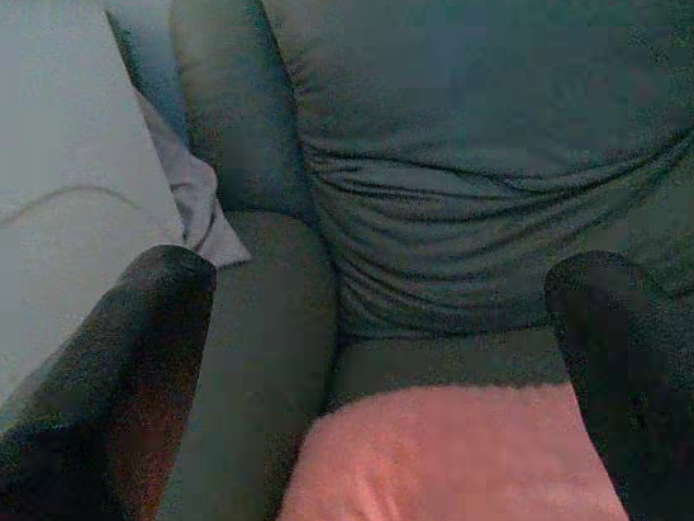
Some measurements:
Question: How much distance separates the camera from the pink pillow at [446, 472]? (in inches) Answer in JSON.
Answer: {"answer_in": 12.2}

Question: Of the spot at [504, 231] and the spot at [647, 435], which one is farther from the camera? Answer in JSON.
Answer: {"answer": "spot at [504, 231]"}

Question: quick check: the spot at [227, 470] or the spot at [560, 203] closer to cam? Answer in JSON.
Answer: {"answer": "spot at [227, 470]"}

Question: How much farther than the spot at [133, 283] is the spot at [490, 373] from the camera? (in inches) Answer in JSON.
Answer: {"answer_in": 17.6}

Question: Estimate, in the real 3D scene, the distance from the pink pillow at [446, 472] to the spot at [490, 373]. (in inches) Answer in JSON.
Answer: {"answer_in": 9.3}

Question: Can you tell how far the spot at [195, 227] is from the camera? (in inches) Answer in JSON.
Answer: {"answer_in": 21.6}

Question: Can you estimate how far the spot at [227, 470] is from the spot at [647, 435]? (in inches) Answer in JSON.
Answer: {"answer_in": 12.5}

